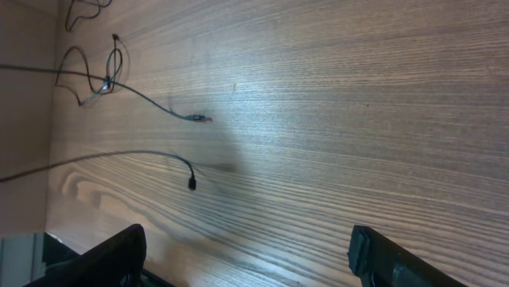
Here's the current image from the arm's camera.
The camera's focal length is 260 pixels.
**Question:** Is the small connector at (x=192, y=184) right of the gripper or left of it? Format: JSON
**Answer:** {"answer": "left"}

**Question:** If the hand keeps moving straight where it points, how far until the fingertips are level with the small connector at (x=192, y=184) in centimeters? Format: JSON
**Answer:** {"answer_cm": 30.8}

